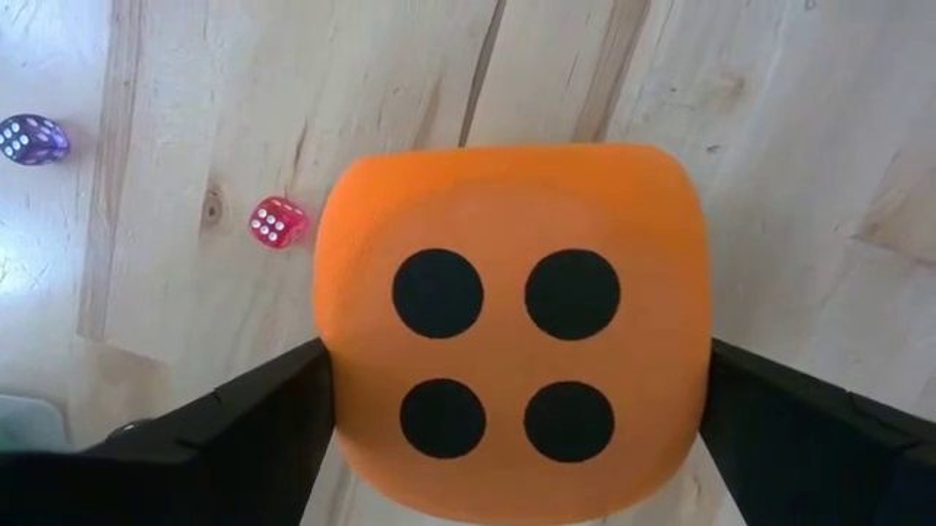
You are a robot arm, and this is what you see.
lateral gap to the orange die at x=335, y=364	left: 3.8cm
